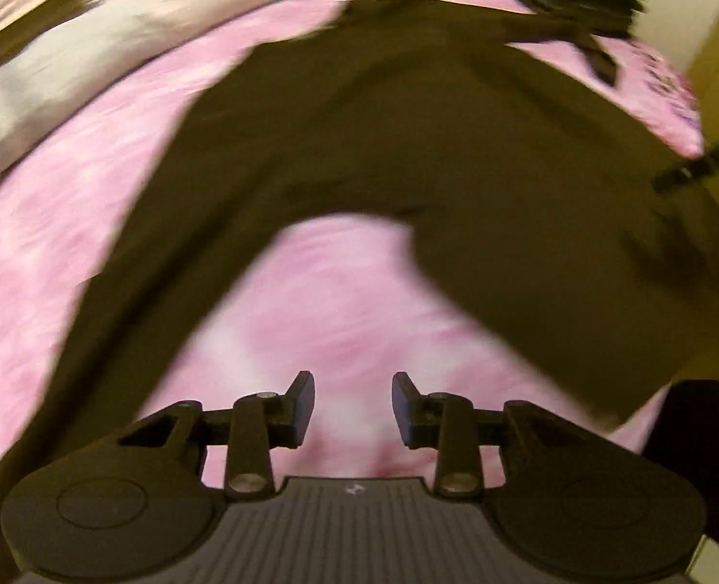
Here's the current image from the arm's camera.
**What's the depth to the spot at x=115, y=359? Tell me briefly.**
About 8.3 in from the camera.

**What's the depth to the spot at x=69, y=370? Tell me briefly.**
About 7.8 in from the camera.

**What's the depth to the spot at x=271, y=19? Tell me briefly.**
About 15.7 in from the camera.

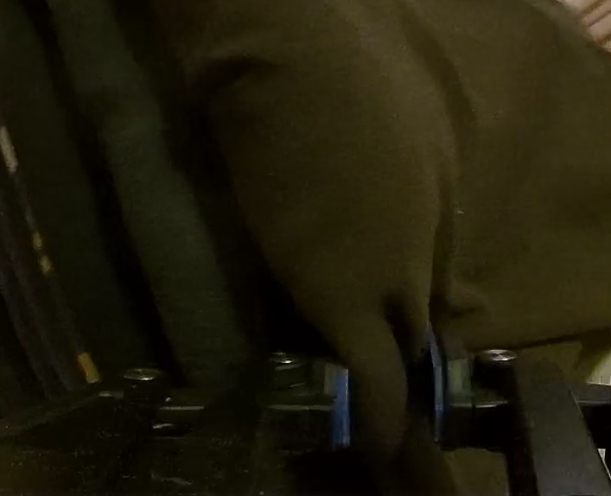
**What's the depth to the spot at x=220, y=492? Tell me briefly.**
About 2.6 in from the camera.

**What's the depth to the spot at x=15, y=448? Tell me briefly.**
About 2.8 in from the camera.

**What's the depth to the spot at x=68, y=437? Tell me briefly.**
About 3.0 in from the camera.

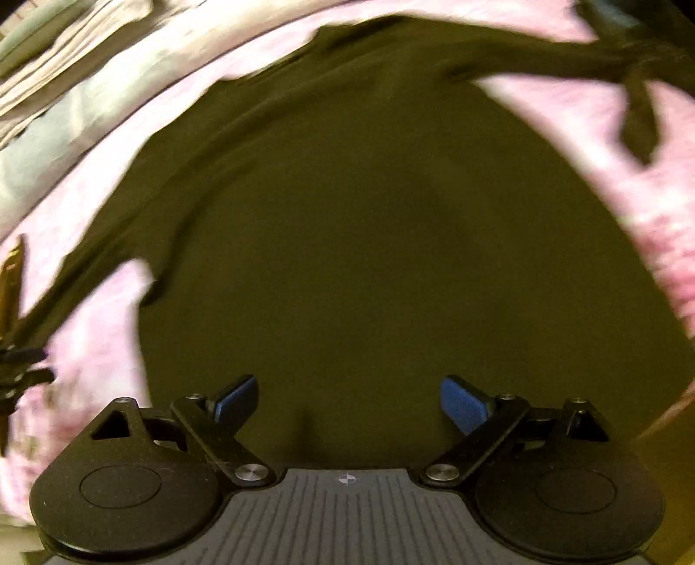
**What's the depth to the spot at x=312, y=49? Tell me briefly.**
About 14.3 in from the camera.

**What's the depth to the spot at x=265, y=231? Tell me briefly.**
About 10.8 in from the camera.

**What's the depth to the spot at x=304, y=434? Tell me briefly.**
About 8.2 in from the camera.

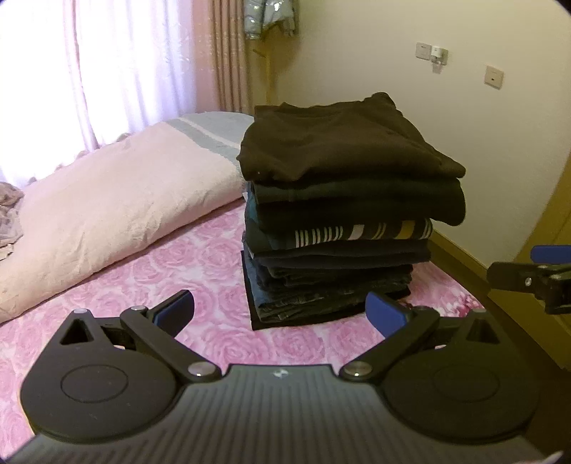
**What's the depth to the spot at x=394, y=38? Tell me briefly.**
About 46.6 in from the camera.

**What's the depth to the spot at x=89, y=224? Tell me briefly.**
About 26.6 in from the camera.

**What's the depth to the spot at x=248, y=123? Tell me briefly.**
About 45.9 in from the camera.

